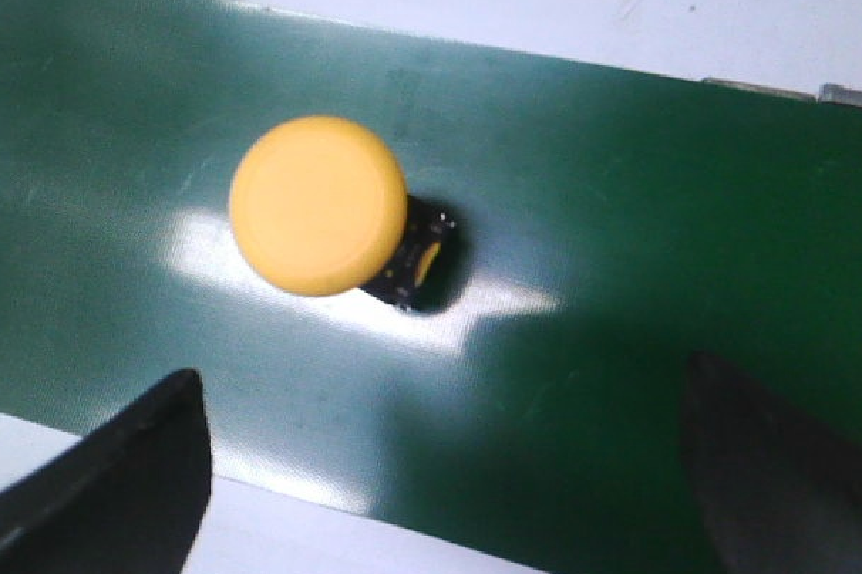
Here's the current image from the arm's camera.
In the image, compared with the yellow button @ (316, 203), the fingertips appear lower.
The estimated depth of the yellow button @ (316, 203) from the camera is 142 mm.
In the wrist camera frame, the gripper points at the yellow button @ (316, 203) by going up.
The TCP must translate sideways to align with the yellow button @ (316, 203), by 28 mm left.
